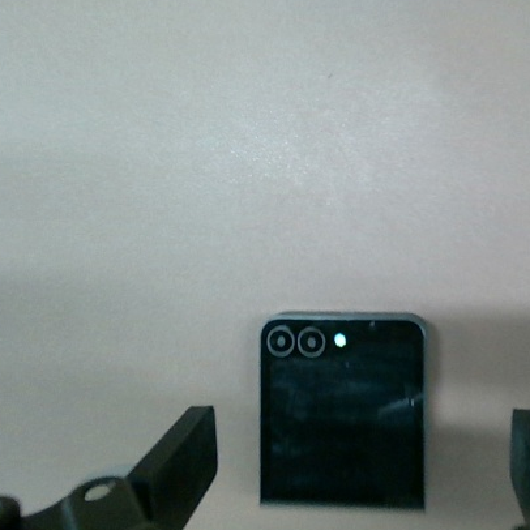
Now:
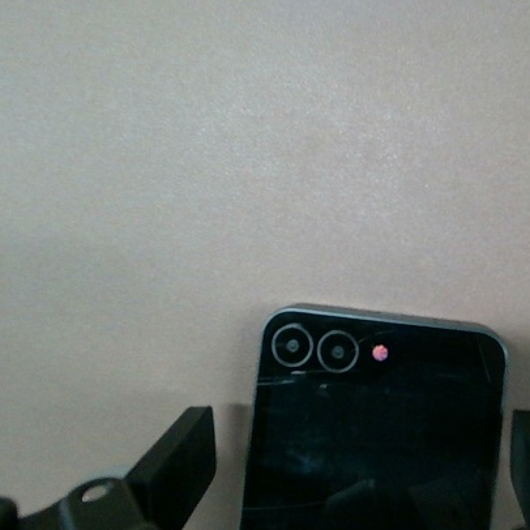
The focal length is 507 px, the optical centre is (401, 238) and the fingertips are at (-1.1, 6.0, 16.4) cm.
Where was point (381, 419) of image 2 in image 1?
[345, 385]
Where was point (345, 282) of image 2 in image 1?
[314, 294]
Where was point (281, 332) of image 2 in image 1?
[272, 333]
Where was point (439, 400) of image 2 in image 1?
[382, 368]
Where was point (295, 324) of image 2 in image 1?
[282, 326]
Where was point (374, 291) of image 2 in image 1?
[334, 298]
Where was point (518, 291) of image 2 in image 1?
[436, 287]
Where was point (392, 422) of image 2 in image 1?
[352, 387]
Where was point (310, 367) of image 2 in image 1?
[294, 355]
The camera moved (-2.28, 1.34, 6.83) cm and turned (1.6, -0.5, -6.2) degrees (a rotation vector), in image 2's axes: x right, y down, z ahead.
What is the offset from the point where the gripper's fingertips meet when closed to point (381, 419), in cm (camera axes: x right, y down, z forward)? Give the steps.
In image 1: (345, 385)
Lens distortion: small
With the camera's turn undone = (345, 385) rotated by (-1.6, 0.5, 6.2) degrees = (333, 394)
Shift in x = 333 - 381 = -48 px
Pixels from centre = 333 - 401 = -68 px
Depth = (focal length · move right - pixels from centre · move ahead) / shift = (507 · (-2.28) - (-68) · 6.83) / (-48) = (-1155.96 - (-464.44)) / (-48) = -691.52 / (-48) = 14.4 cm
Right of the camera = (x - centre x) · depth / focal length = (381 - 401) · 14.4 / 507 = -0.6 cm
Down from the camera = (y - centre y) · depth / focal length = (419 - 238) · 14.4 / 507 = 5.1 cm
From the fingertips = (right, down, depth) - fingertips = (-0.6, 5.1, 14.4) - (-1.1, 6.0, 16.4) = (0.5, -0.9, -2.0) cm
Is that point where the fingertips would close? yes
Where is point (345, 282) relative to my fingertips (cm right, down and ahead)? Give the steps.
In image 1: (314, 294)
Lens distortion: small
With the camera's turn undone = (314, 294) rotated by (-1.6, 0.5, 6.2) degrees = (312, 299)
Shift in x = 312 - 345 = -33 px
Pixels from centre = 312 - 401 = -89 px
Depth = (focal length · move right - pixels from centre · move ahead) / shift = (507 · (-2.28) - (-89) · 6.83) / (-33) = (-1155.96 - (-607.87)) / (-33) = -548.09 / (-33) = 16.6 cm
Right of the camera = (x - centre x) · depth / focal length = (345 - 401) · 16.6 / 507 = -1.8 cm
Down from the camera = (y - centre y) · depth / focal length = (282 - 238) · 16.6 / 507 = 1.4 cm
From the fingertips = (right, down, depth) - fingertips = (-1.8, 1.4, 16.6) - (-1.1, 6.0, 16.4) = (-0.7, -4.6, 0.2) cm
Is that point where the fingertips would close? no
